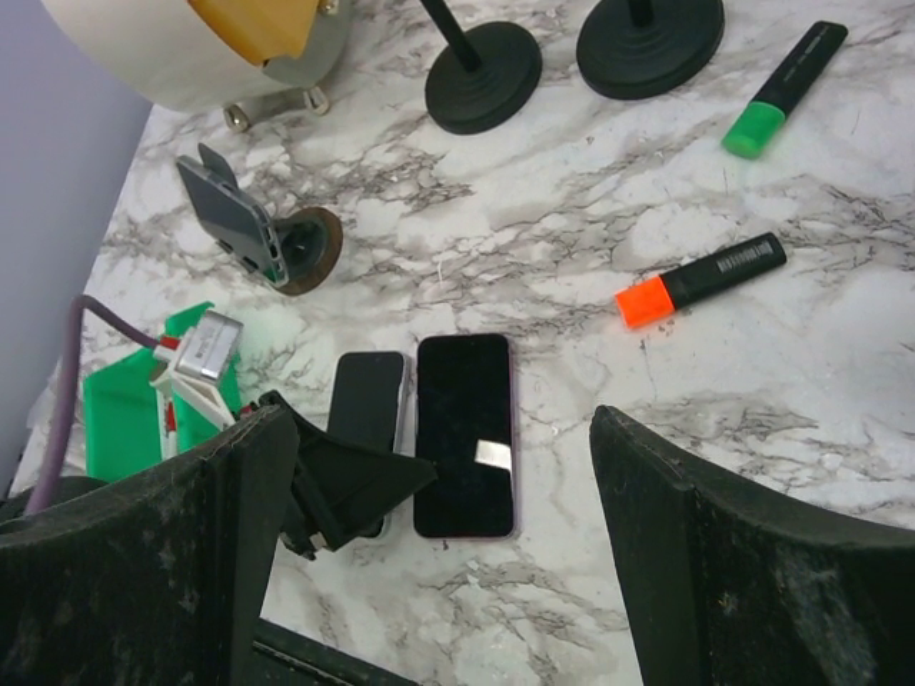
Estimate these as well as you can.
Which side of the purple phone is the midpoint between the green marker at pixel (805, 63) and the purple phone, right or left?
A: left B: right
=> B: right
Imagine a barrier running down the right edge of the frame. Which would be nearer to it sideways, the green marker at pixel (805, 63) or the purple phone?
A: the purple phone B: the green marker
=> B: the green marker
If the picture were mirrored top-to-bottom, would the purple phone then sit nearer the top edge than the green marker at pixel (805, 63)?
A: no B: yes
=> B: yes
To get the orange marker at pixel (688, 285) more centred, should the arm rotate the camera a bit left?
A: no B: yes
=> A: no
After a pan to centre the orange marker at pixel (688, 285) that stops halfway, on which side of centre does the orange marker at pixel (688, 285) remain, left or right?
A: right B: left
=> A: right
